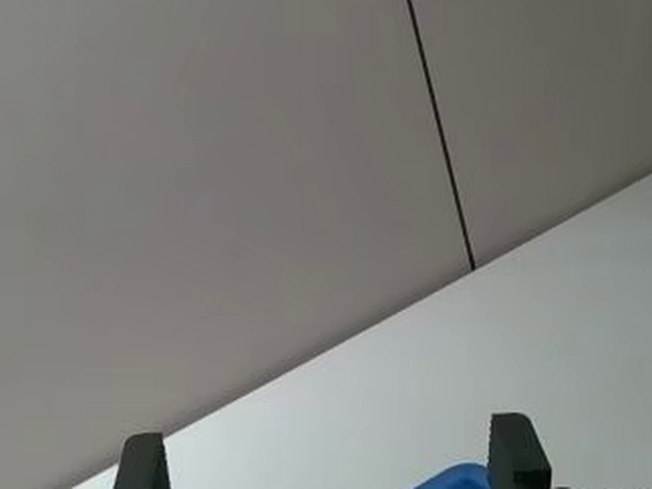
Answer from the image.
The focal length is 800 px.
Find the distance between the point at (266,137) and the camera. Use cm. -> approximately 55.4 cm
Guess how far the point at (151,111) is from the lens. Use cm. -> approximately 50.8 cm
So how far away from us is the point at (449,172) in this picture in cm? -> approximately 64.3 cm
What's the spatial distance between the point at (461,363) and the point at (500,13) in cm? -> approximately 28.4 cm
